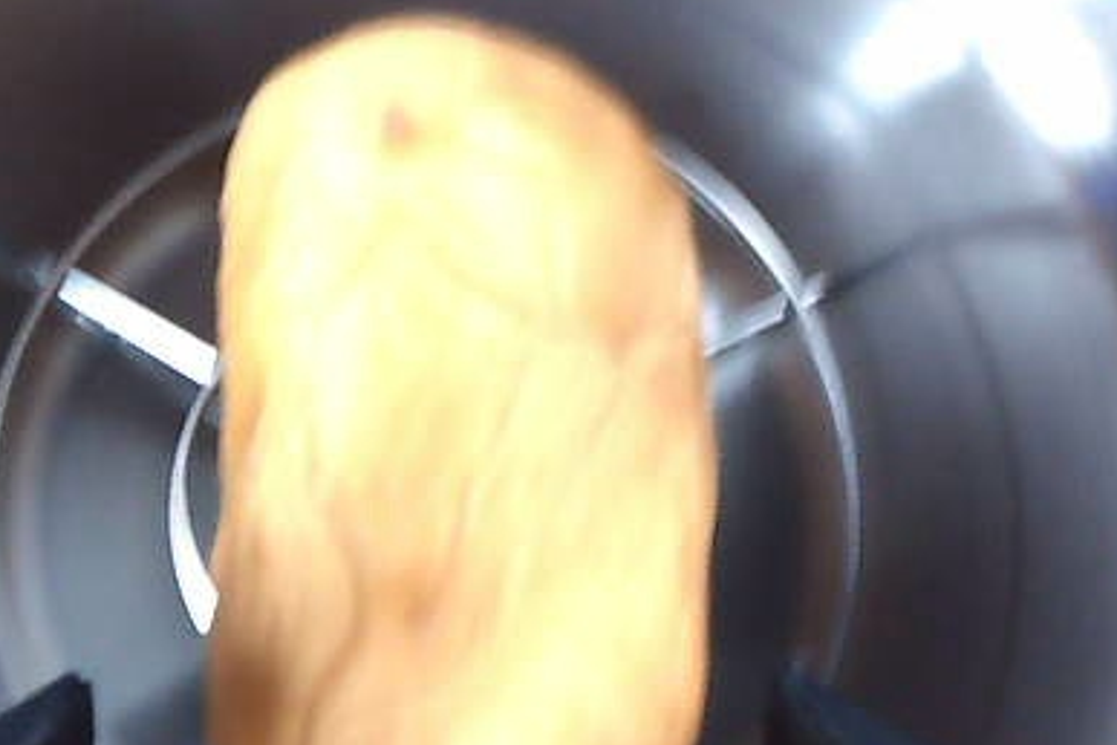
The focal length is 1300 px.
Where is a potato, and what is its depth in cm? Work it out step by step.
Pixel: (460, 584)
Opposite edges: (221, 481), (714, 500)
Span in the image = sqrt((714 - 221)^2 + (500 - 481)^2) = 493 px
Physical span ≈ 4.4 cm
Distance from the camera = focal length * physical span / span in the image = 1300 * 4.4 / 493 = 11.6 cm
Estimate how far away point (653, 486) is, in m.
0.114
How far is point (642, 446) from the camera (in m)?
0.115
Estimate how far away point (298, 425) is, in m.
0.112
